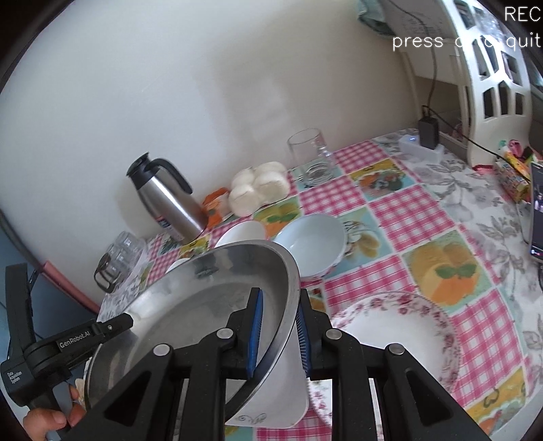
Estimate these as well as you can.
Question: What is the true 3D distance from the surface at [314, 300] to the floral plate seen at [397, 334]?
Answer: 13.2 cm

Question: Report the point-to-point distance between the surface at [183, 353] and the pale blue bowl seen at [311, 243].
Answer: 27.8 cm

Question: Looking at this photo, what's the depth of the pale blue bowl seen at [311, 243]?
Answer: 32.7 cm

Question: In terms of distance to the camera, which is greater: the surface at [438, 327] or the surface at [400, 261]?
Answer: the surface at [400, 261]

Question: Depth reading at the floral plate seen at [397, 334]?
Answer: 20.1 cm

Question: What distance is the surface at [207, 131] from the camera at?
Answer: 51.6 cm

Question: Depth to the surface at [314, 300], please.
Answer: 29.4 cm

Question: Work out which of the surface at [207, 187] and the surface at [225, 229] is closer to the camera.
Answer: the surface at [225, 229]

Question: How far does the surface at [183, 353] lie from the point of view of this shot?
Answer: 6.8 cm

